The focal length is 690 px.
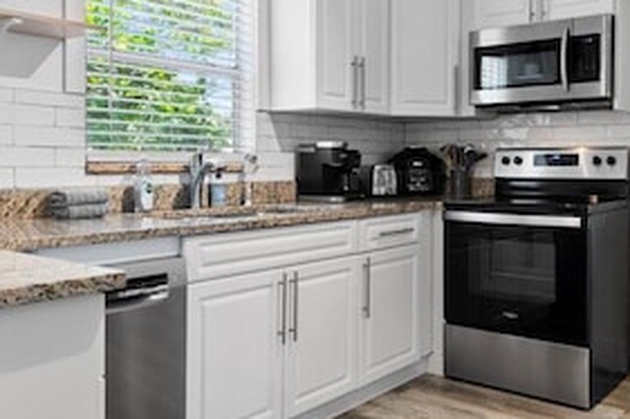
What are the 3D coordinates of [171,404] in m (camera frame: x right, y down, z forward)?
(-0.45, 0.62, 2.30)

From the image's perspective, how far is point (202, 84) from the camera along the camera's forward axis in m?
3.27

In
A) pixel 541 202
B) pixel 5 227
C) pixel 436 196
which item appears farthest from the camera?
pixel 436 196

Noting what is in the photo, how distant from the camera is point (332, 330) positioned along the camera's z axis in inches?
116

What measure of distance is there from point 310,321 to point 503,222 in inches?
41.8

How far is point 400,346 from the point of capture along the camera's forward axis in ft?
11.0

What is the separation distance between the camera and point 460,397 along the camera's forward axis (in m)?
3.26

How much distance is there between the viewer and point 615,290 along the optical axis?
131 inches

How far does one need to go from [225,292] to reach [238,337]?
0.18 m

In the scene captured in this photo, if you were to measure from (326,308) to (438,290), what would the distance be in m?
0.84

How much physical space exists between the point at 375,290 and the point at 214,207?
32.2 inches

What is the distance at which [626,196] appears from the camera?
3.46 metres

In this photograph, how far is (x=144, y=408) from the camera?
2.21 m

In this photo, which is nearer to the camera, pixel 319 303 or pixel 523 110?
pixel 319 303

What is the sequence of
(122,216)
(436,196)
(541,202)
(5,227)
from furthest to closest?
(436,196), (541,202), (122,216), (5,227)

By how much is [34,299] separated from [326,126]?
285 centimetres

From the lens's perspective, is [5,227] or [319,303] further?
[319,303]

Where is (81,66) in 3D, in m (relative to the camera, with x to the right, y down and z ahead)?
(-0.89, -0.56, 2.74)

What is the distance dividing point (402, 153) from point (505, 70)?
830 millimetres

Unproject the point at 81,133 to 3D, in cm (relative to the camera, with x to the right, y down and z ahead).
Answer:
(-89, -30, 275)

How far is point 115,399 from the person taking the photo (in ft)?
7.00

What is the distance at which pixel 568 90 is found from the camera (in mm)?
3310

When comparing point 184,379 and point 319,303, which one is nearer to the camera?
point 184,379
